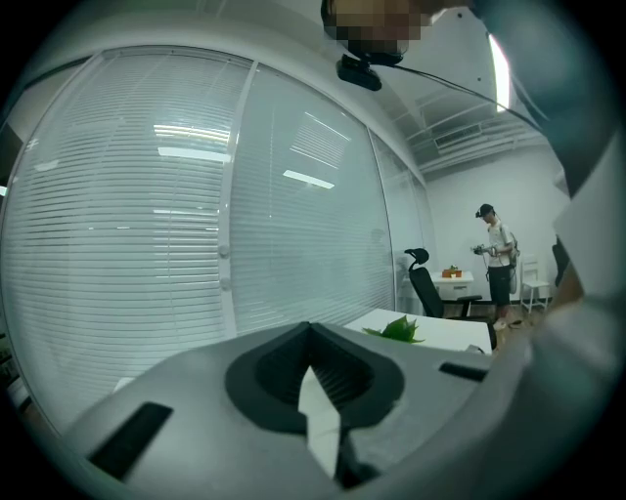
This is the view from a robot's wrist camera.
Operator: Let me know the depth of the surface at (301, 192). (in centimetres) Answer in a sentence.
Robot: The surface at (301, 192) sits about 60.6 cm away.
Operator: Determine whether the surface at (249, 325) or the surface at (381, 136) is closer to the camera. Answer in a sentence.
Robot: That's the surface at (249, 325).
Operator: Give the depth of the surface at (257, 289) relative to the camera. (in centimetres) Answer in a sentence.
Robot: Its depth is about 46.3 cm.
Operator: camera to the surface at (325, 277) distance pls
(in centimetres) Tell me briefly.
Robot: 63.7 cm or so.
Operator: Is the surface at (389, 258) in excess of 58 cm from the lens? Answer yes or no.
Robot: Yes
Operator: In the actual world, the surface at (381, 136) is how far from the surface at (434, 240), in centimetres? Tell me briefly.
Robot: About 205.7 cm, straight-line.
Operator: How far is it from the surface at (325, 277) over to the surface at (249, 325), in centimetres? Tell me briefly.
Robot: 35.5 cm
